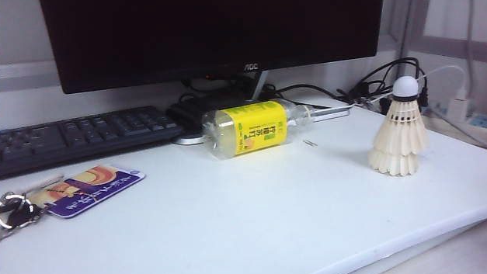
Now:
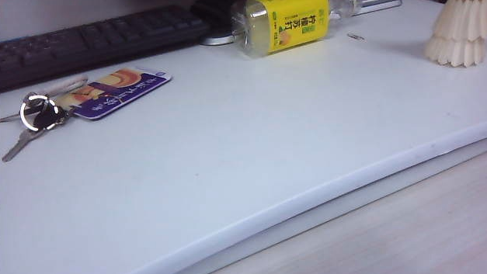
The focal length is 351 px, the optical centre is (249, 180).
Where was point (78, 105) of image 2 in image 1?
[53, 202]
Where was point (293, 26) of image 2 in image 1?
[257, 134]
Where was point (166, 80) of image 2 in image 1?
[140, 178]
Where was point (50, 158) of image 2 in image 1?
[21, 258]
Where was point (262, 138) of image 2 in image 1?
[226, 240]
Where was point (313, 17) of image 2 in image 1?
[273, 127]
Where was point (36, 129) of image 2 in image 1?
[10, 226]
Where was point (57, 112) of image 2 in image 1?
[32, 210]
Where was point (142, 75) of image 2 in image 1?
[117, 173]
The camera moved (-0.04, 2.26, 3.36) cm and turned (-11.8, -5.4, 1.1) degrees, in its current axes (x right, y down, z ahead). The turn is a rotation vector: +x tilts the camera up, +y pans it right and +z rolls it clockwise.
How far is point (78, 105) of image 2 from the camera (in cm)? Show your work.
Match in image 1: (53, 202)
Lens distortion: small
Corrected for the turn = (53, 202) rotated by (11.8, 5.4, -1.1) degrees = (93, 133)
Shift in y = 133 - 105 = 28 px
Pixels from centre = 133 - 180 = -47 px
Depth = (focal length * move down - pixels from centre * move ahead) / shift = (351 * 2.26 - (-47) * 3.36) / 28 = (793.26 - (-157.92)) / 28 = 951.18 / 28 = 34.0 cm
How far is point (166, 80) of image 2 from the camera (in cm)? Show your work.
Match in image 1: (140, 178)
Lens distortion: small
Corrected for the turn = (140, 178) rotated by (11.8, 5.4, -1.1) degrees = (173, 107)
Shift in y = 107 - 80 = 27 px
Pixels from centre = 107 - 180 = -73 px
Depth = (focal length * move down - pixels from centre * move ahead) / shift = (351 * 2.26 - (-73) * 3.36) / 27 = (793.26 - (-245.28)) / 27 = 1038.54 / 27 = 38.5 cm
